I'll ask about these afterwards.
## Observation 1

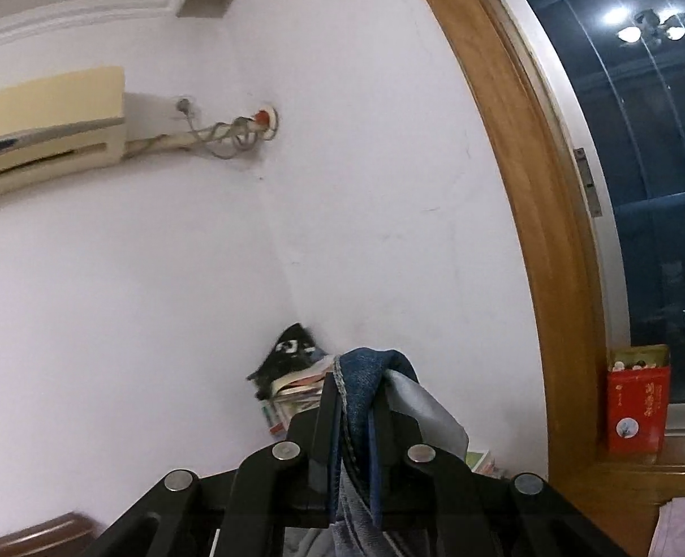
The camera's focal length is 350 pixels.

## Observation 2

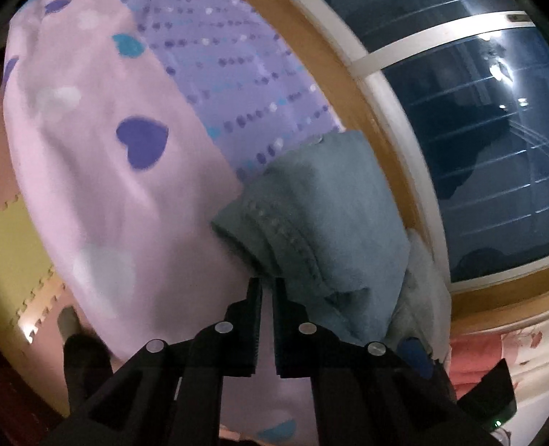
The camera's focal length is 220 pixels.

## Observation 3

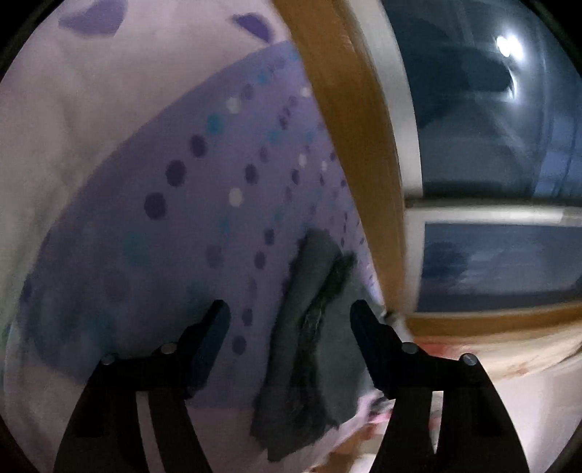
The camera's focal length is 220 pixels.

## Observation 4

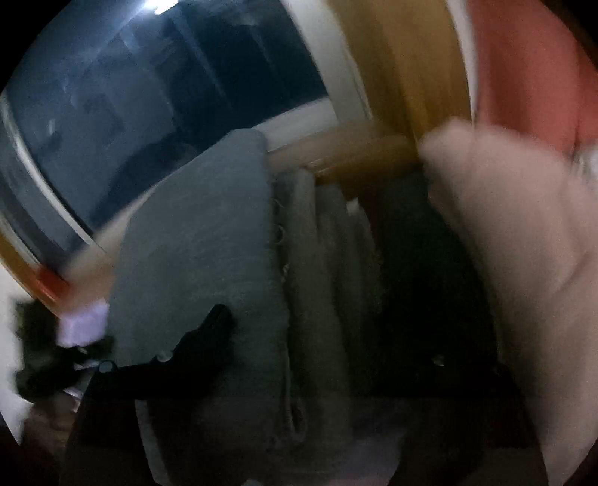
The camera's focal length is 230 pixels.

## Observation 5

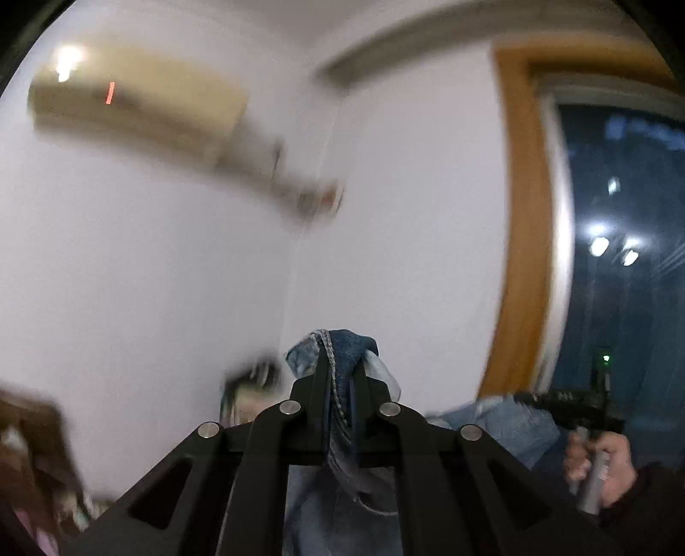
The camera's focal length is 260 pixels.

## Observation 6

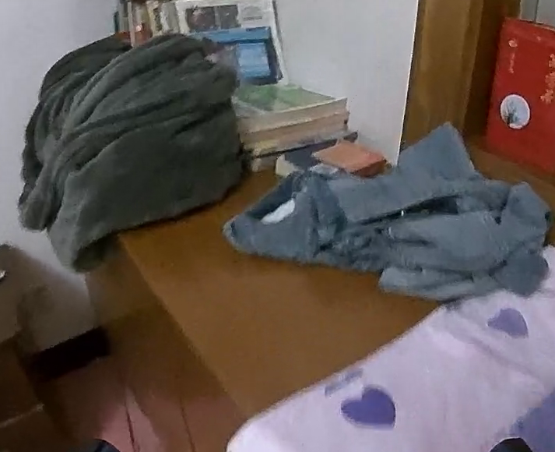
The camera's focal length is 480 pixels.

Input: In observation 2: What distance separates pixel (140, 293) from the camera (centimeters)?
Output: Approximately 10.8 cm.
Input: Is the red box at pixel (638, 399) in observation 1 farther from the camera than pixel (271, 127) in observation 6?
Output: No.
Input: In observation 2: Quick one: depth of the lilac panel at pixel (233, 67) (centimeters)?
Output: Approximately 19.8 cm.
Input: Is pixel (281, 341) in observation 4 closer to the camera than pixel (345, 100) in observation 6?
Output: Yes.
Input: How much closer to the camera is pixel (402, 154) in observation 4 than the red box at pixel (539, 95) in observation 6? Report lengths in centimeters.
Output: 32.0 cm.
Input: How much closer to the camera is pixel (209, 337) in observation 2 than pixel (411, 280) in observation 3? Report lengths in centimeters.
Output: 54.0 cm.
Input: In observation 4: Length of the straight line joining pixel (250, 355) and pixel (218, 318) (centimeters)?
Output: Approximately 2.2 cm.
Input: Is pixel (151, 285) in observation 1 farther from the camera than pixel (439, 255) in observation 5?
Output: Yes.
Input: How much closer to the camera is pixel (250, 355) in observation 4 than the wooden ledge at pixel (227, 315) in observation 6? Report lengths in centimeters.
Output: 36.6 cm.
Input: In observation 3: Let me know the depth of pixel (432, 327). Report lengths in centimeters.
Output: Approximately 79.2 cm.
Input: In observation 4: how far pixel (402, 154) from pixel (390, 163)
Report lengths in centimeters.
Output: Approximately 1.8 cm.
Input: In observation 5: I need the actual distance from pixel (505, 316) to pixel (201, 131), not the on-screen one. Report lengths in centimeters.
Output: Approximately 91.6 cm.
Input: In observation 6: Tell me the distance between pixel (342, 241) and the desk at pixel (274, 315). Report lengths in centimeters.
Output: Approximately 11.4 cm.
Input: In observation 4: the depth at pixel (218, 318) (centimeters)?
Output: Approximately 9.5 cm.
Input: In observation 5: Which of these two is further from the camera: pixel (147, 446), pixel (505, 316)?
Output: Pixel (147, 446).
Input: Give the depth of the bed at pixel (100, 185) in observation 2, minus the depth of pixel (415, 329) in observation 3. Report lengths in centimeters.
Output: -73.0 cm.
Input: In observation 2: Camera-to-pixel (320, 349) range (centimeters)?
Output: Approximately 6.8 cm.
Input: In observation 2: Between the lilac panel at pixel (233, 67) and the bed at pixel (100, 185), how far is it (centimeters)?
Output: Approximately 18.9 cm.
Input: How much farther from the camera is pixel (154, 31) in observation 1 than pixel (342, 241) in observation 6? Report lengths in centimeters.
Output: 34.2 cm.
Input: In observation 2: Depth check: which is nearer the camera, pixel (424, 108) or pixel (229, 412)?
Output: Pixel (229, 412).
